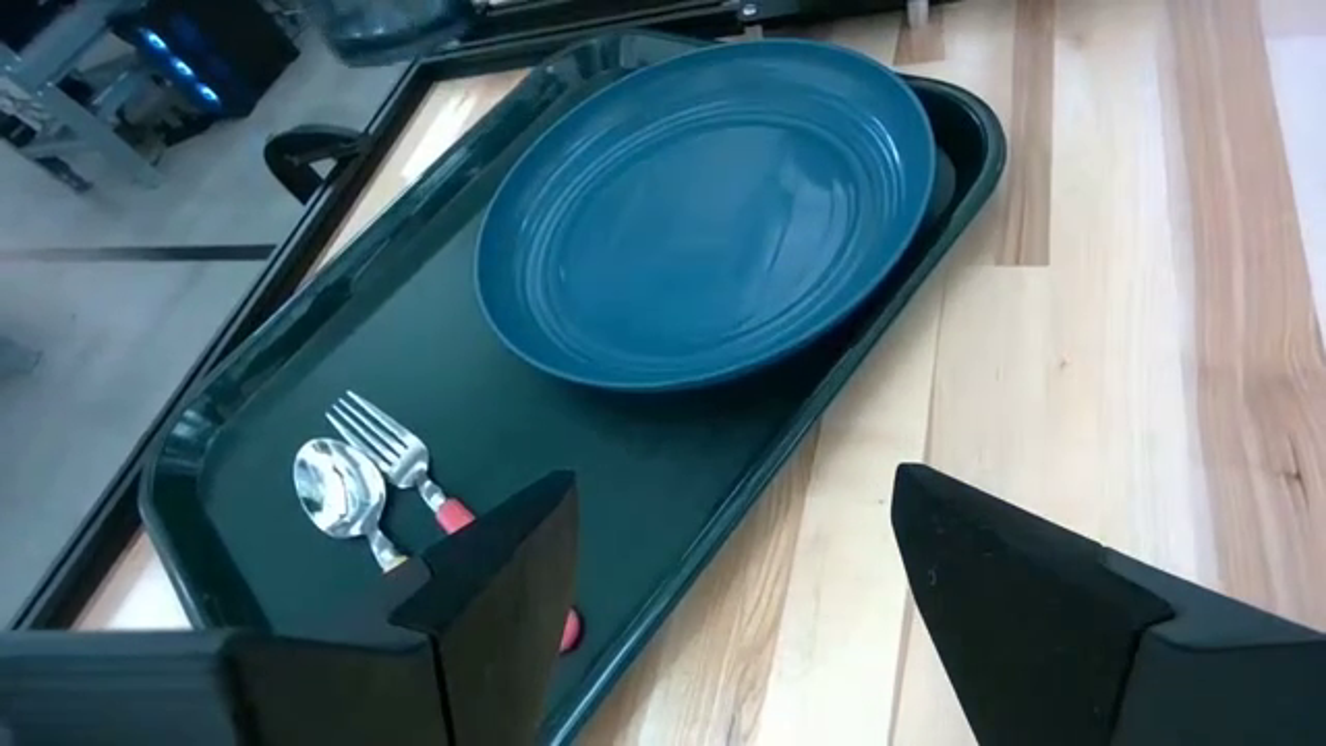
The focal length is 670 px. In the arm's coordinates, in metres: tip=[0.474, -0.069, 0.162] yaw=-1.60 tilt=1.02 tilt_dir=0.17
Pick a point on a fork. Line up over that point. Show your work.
Fork: at (394, 461)
Going straight down, the gripper lands at: (839, 702)
Offset right in the picture ≈ -0.215 m
Offset up in the picture ≈ 0.129 m
Picture right, in the arm's axes = (cos(yaw), sin(yaw)) = (cos(-1.60), sin(-1.60)) = (-0.029, -1.000)
Picture up, in the arm's axes = (-sin(yaw), cos(yaw)) = (1.000, -0.029)
Move = offset right × picture right + offset up × picture up = -0.215 × (-0.029, -1.000) + 0.129 × (1.000, -0.029) = (0.135, 0.211) m
Target = tip + move = (0.474, -0.069) + (0.135, 0.211) = (0.609, 0.142) m
Length of the move = √(0.135² + 0.211²) = 0.250 m
Lined up before moving (within 0.02 m)? 0.250 ≥ 0.02, so no
